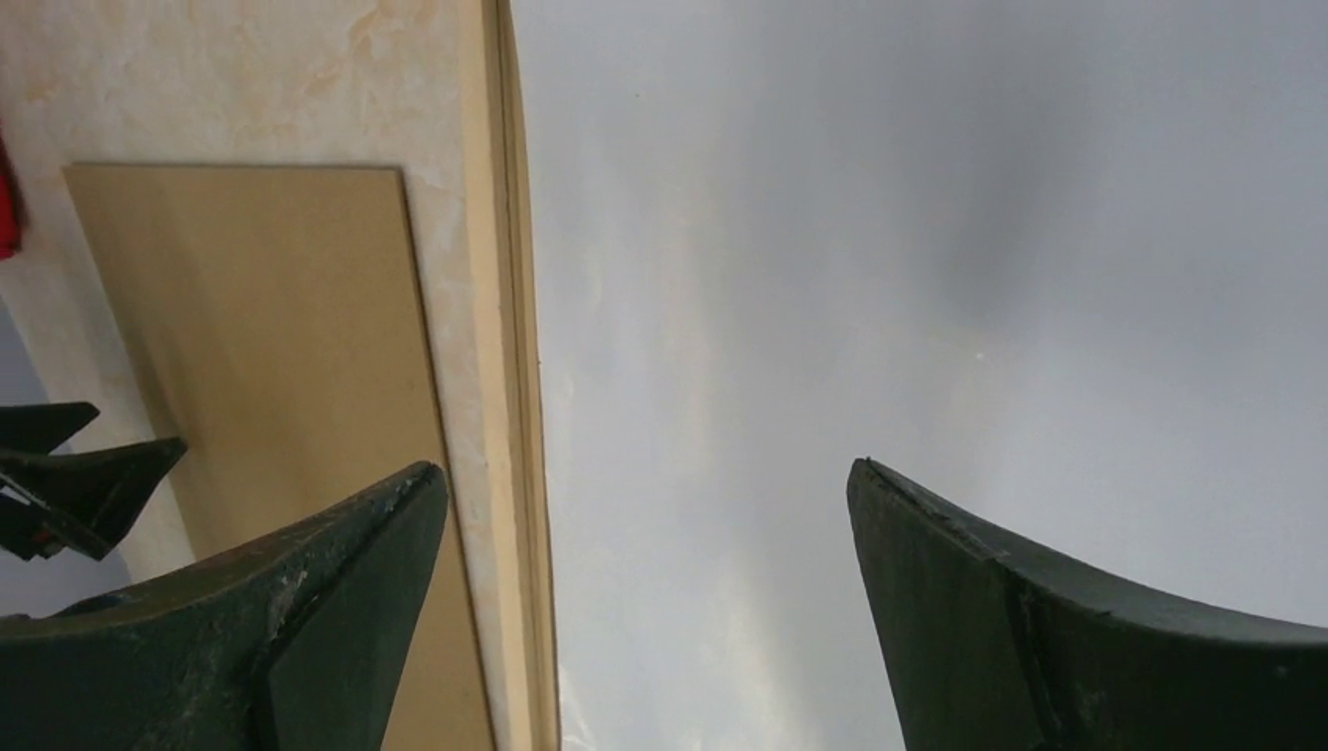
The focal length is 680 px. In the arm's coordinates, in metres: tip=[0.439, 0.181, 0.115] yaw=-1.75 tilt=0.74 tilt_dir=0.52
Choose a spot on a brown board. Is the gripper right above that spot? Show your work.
Brown board: pixel (256, 257)
Spot straight below the gripper: (793, 364)
Error right in the image ≈ -0.294 m
Error up in the image ≈ 0.014 m
Image right, in the arm's axes = (cos(yaw), sin(yaw)) = (cos(-1.75), sin(-1.75)) = (-0.178, -0.984)
Image up, in the arm's axes = (-sin(yaw), cos(yaw)) = (0.984, -0.178)
Move = error right × image right + error up × image up = -0.294 × (-0.178, -0.984) + 0.014 × (0.984, -0.178) = (0.066, 0.287) m
New position = tip + move = (0.439, 0.181) + (0.066, 0.287) = (0.505, 0.468) m
Length of the move = √(0.066² + 0.287²) = 0.294 m
Lined up (within 0.02 m)? 0.294 ≥ 0.02, so no
